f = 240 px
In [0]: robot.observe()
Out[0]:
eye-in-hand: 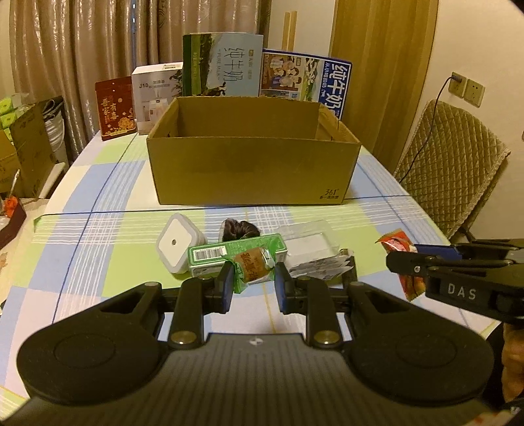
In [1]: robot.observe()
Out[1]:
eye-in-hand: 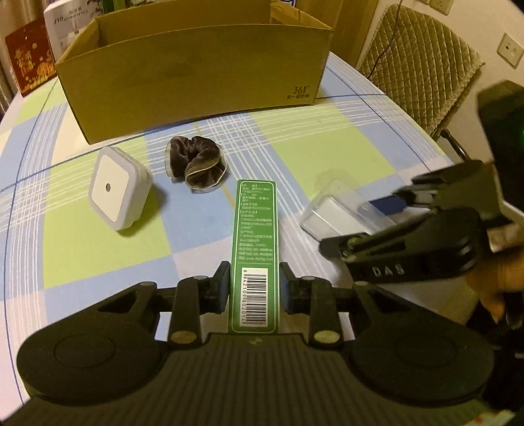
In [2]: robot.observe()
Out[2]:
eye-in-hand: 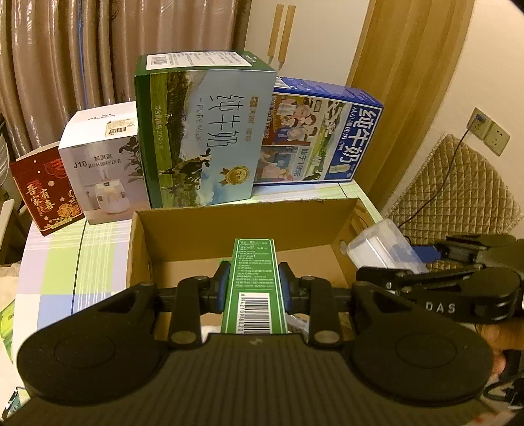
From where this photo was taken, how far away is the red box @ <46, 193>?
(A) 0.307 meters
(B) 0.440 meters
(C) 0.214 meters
A
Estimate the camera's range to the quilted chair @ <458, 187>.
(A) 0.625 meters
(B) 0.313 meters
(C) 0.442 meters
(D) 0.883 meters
A
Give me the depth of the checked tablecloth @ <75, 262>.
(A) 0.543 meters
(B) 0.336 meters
B
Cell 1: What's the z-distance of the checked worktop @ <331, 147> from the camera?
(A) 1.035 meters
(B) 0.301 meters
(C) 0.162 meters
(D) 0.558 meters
B
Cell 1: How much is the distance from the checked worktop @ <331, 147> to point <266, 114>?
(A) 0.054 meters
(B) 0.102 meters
B
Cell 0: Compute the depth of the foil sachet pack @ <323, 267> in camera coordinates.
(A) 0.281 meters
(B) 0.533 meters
A
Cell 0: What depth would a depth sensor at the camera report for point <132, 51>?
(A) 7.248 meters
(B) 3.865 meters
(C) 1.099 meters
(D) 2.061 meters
C
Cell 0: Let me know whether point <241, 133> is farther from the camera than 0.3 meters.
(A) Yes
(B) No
A
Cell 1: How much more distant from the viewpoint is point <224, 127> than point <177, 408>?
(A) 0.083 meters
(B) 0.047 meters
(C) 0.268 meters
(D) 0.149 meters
C
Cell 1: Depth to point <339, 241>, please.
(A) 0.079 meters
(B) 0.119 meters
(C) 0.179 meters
C
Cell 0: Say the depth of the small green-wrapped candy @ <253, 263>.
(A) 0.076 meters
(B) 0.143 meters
B
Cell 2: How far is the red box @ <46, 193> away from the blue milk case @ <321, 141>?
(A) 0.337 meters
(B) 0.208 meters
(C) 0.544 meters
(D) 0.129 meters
C
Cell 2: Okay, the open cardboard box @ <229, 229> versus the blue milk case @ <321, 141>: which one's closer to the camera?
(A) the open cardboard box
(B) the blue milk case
A
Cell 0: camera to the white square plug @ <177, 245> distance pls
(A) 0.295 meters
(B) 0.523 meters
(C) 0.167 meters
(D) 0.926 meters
A
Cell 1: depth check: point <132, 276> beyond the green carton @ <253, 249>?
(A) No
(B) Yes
B
